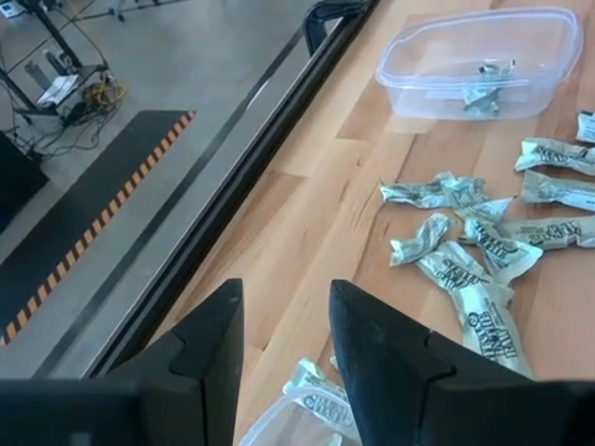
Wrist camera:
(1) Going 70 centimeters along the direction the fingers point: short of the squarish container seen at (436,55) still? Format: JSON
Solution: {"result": false}
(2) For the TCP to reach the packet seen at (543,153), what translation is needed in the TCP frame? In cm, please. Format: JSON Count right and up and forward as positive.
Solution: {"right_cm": 20.0, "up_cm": 0.7, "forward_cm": 19.2}
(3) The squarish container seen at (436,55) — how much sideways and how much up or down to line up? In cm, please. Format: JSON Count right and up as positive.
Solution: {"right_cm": 17.7, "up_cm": 8.1}
